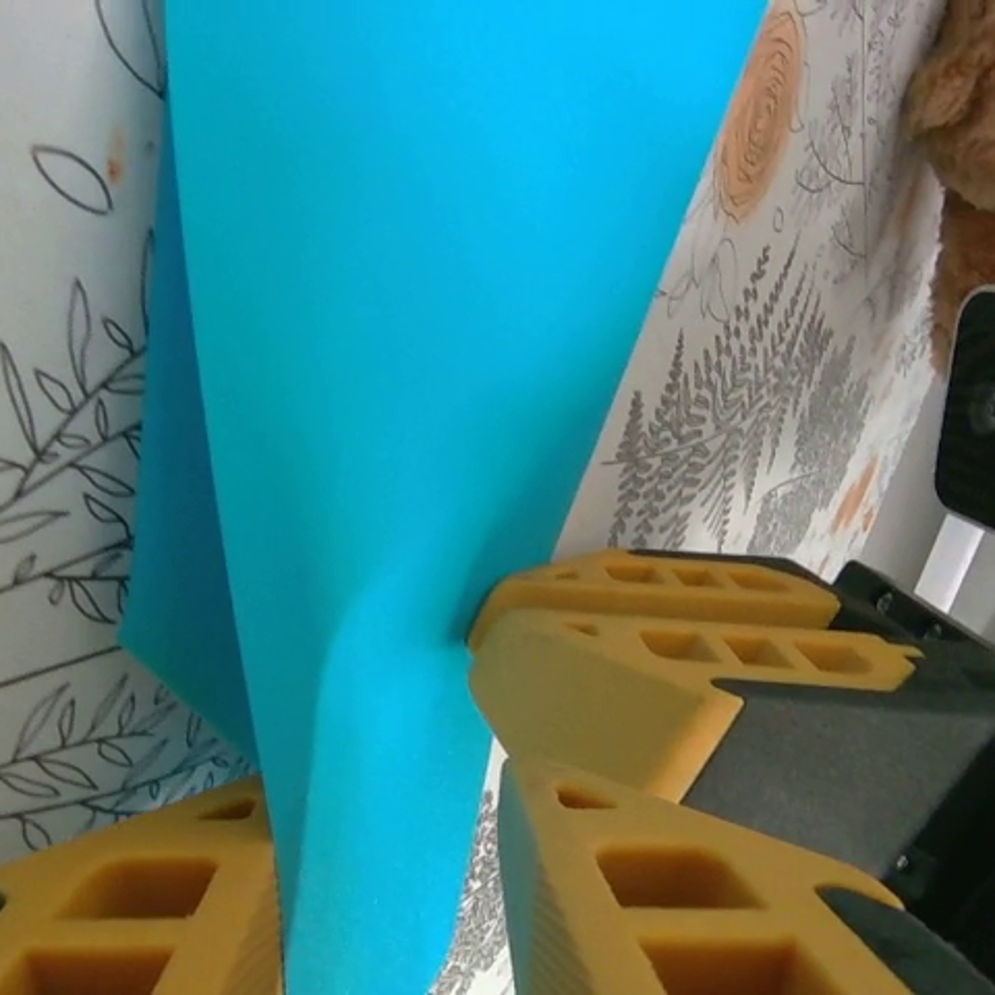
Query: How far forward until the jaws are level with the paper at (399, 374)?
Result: 2.7 centimetres
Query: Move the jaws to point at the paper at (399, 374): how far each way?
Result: left 0.1 centimetres, then up 4.3 centimetres
